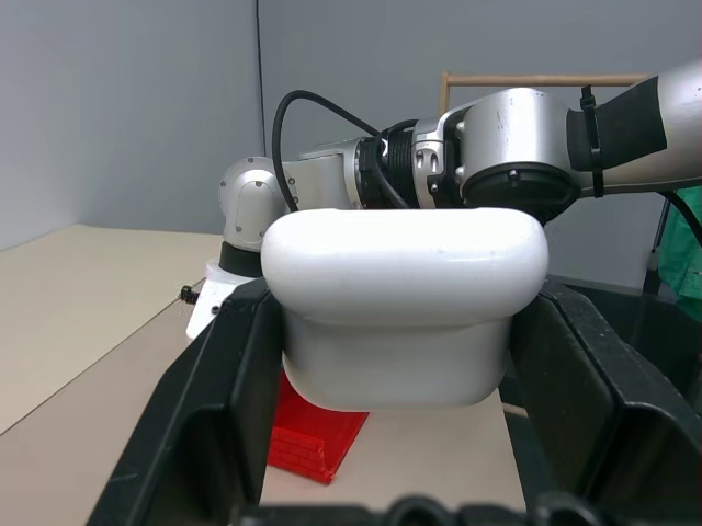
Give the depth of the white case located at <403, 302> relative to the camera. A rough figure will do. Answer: Roughly 75 millimeters.
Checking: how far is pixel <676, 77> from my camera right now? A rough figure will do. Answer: Roughly 229 millimeters.
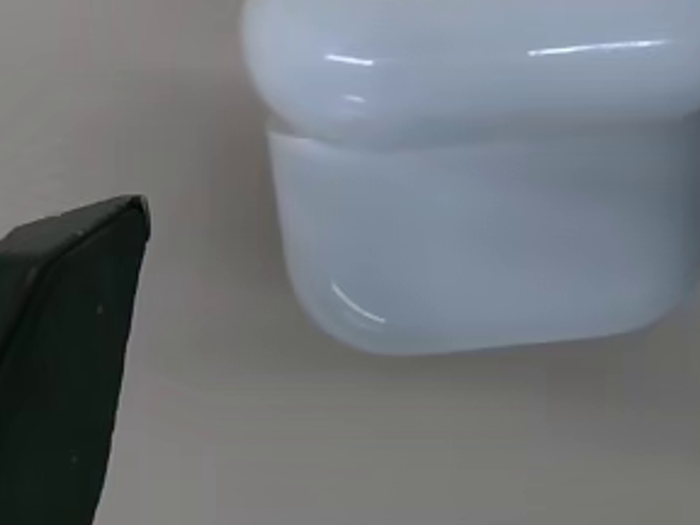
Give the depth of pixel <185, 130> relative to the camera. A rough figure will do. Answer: Roughly 112 millimeters.
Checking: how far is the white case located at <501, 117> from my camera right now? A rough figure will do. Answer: Roughly 91 millimeters.
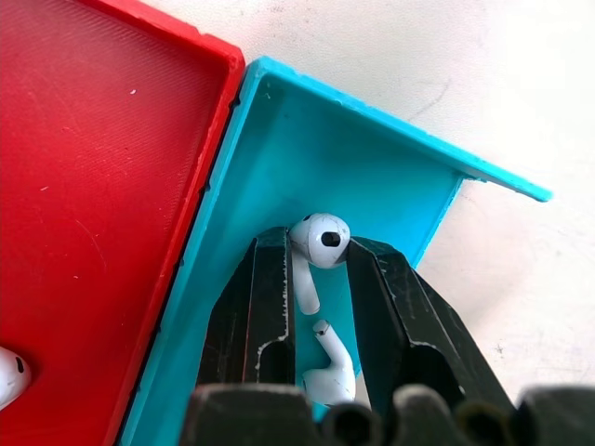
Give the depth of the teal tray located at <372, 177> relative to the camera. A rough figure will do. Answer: Roughly 109 millimeters.
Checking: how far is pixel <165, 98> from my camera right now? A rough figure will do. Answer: Roughly 90 millimeters.
